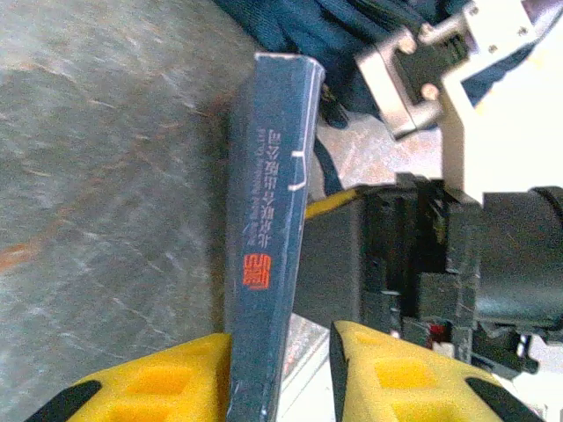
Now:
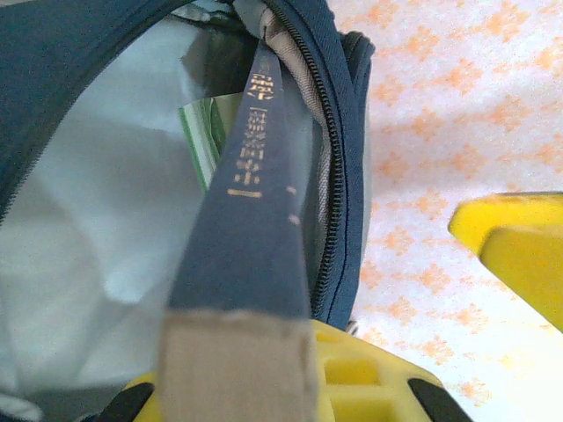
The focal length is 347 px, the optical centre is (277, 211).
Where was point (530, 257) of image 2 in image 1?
out of view
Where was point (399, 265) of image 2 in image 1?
[540, 98]
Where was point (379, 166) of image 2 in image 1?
out of view
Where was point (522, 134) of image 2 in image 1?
out of view
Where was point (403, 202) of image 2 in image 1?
out of view
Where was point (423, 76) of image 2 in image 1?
out of view
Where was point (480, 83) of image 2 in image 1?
out of view
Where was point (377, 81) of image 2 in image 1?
out of view
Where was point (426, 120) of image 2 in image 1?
out of view
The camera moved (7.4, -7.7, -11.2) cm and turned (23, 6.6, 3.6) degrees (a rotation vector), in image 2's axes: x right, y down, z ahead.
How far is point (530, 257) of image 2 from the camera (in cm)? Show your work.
Same point in image 1: out of view, so can't triangulate
Estimated depth ≈ 11.5 cm
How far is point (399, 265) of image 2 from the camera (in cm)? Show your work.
Same point in image 1: (540, 98)
Lens distortion: small
Without the rotation = (540, 98) rotated by (-23, -6.6, -3.6) degrees = (468, 231)
Parallax in x = 468 - 399 = 69 px
Pixels from centre = 468 - 277 = 191 px
Depth = (focal length × move right - pixels from centre × move ahead) / parallax = (347 × 7.4 - 191 × (-11.2)) / 69 = (2567.8 - (-2139.2)) / 69 = 4707 / 69 = 68.2 cm
